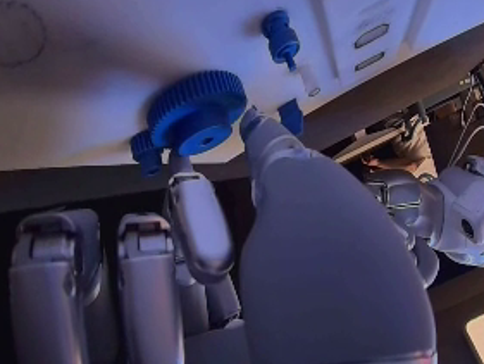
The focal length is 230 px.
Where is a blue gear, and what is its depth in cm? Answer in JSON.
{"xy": [198, 112], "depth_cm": 12.0}
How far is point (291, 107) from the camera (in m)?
0.194
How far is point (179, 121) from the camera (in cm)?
12.2
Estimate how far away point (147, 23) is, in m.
0.070
